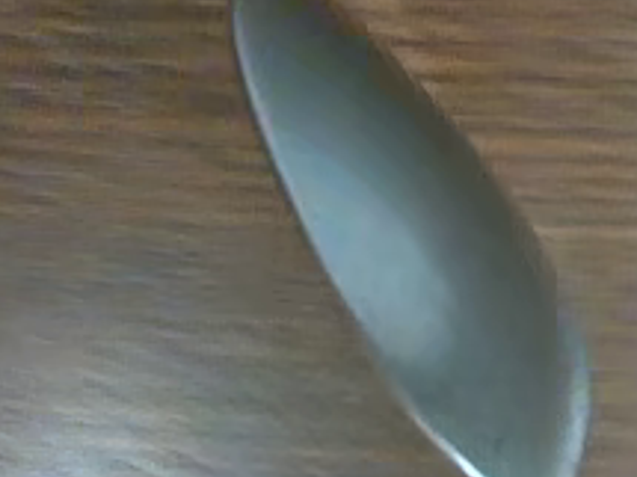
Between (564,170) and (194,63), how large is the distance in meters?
0.03

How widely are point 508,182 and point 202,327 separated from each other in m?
0.03

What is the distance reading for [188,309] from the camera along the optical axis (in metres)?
0.09

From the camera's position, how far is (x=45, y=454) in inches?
3.82

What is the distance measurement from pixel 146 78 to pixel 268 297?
0.02m

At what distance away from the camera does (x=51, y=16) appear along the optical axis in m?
0.08

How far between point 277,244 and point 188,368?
0.59 inches

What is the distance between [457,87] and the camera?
0.08 meters

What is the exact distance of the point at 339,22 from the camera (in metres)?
0.08

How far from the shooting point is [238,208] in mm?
86

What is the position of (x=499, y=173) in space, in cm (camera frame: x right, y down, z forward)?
(1.5, -0.6, 8.1)

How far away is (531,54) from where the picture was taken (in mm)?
77

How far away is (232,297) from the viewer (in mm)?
89

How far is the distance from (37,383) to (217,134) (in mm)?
29

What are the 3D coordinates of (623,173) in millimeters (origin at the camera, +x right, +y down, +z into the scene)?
(26, -6, 79)

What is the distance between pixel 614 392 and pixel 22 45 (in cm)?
5.8

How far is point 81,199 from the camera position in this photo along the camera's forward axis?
87mm

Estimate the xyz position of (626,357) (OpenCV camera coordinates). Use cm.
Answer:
(2.8, 1.1, 8.5)
